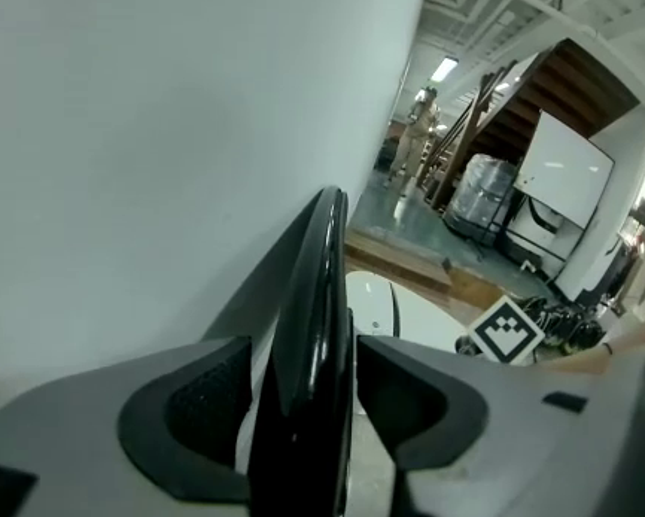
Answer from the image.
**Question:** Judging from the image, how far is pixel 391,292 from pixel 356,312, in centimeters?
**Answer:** 21.5 cm.

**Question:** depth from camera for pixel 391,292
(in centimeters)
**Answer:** 87.4 cm.

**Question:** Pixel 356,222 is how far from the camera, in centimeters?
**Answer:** 204.9 cm.

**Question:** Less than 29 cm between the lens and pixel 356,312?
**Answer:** No.

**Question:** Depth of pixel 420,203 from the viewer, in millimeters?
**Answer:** 3473 mm.

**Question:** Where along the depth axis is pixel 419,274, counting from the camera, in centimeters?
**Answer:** 178.3 cm.

